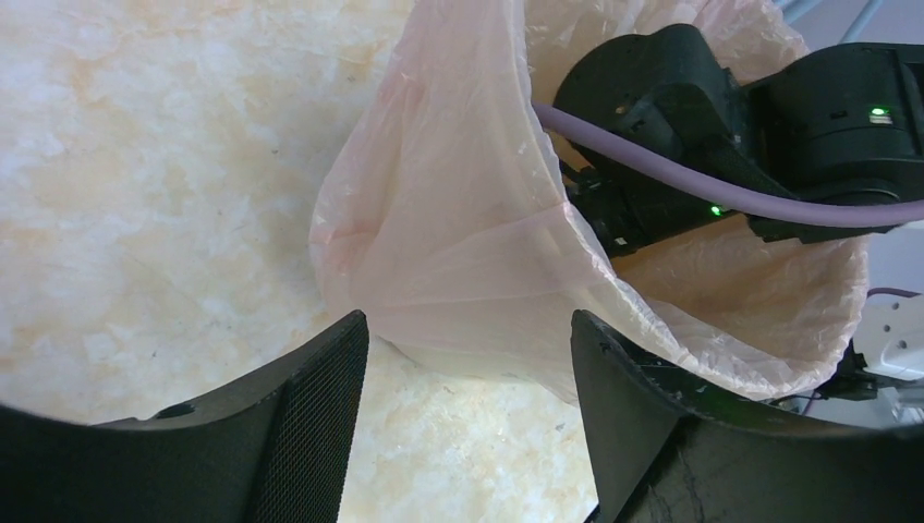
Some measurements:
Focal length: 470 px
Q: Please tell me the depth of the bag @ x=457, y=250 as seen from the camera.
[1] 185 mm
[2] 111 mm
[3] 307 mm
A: [1]
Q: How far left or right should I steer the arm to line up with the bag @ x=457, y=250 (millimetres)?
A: 5 mm left
